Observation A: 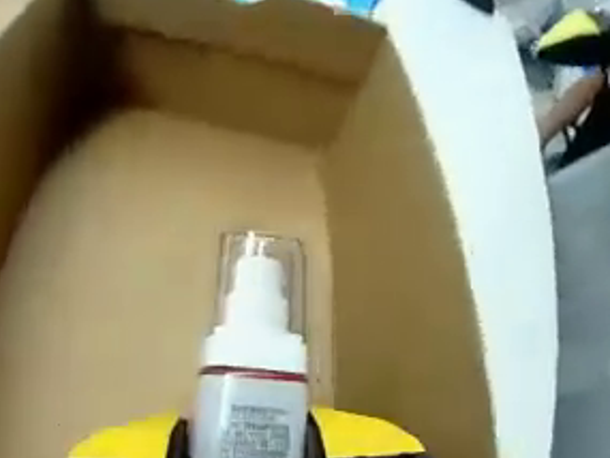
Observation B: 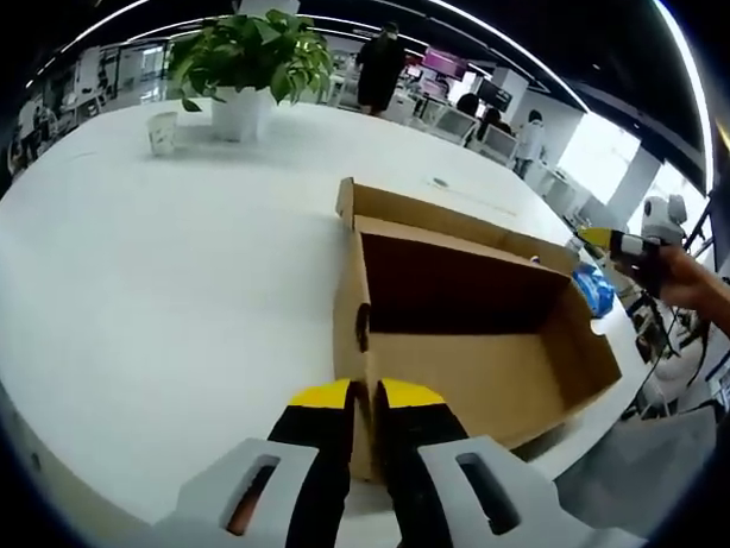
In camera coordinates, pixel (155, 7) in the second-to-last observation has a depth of 18.4 centimeters.
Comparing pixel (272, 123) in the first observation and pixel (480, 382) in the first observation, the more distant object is pixel (272, 123) in the first observation.
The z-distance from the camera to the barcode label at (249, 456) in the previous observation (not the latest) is 9.3 centimeters.
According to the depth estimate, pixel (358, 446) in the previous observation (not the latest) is 9.1 centimeters from the camera.
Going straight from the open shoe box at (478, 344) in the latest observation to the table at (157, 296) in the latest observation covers 31.9 centimeters.
